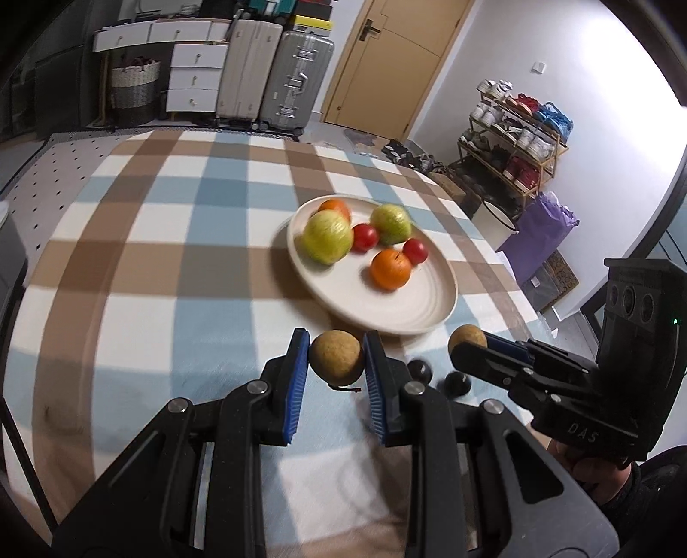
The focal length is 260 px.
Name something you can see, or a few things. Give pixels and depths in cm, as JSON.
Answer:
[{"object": "shoe rack", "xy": [515, 142], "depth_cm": 112.3}, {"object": "cream plate", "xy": [412, 309], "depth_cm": 26.4}, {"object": "small brown round fruit", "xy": [336, 357], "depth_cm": 11.0}]

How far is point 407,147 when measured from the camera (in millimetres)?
2352

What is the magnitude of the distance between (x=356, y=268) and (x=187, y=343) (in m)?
0.179

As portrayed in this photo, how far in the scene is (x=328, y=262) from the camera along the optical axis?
0.247m

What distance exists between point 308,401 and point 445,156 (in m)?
2.350

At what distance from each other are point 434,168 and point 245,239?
195.4cm

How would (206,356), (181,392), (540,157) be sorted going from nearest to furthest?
(181,392) → (206,356) → (540,157)

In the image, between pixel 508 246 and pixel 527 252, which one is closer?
pixel 527 252

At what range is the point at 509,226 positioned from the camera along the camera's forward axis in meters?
1.092

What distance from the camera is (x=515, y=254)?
1220mm

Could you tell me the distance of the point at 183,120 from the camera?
1347 millimetres

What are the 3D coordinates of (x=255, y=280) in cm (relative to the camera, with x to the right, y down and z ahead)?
(-7.2, 1.0, 22.8)

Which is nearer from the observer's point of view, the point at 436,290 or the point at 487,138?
the point at 436,290

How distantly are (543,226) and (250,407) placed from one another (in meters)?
1.486

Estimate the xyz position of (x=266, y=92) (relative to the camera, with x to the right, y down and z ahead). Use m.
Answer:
(-0.438, -1.112, 1.358)

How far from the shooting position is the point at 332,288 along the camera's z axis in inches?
9.69

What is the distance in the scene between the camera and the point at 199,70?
3.606 feet

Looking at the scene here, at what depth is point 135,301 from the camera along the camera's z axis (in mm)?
166
